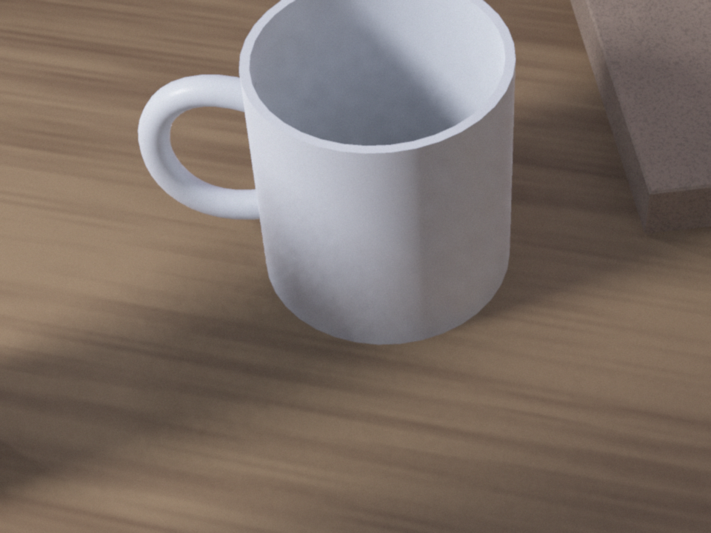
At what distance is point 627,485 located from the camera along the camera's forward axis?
462 mm

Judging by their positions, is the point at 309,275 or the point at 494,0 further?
the point at 494,0

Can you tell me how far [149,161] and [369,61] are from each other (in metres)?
0.08

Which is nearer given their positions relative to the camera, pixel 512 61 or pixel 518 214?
pixel 512 61

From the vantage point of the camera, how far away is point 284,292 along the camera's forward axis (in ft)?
1.67

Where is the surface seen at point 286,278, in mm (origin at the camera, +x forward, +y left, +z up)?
(502, 22, -4)

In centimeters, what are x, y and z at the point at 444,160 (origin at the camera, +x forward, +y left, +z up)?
(44.7, -2.5, 3.0)

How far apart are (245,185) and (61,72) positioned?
0.322ft

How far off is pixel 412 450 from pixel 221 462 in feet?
0.19

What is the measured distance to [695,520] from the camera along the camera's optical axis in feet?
1.48

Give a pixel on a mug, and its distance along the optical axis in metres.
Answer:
[358,206], 0.456 metres

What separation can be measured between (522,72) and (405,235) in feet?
0.47

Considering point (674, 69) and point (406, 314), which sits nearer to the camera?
point (406, 314)

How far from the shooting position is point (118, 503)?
467 millimetres

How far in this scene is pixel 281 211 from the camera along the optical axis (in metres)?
0.48

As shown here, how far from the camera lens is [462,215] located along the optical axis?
469 mm

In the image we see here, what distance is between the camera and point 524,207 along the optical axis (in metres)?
0.54

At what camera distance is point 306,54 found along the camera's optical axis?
1.655ft
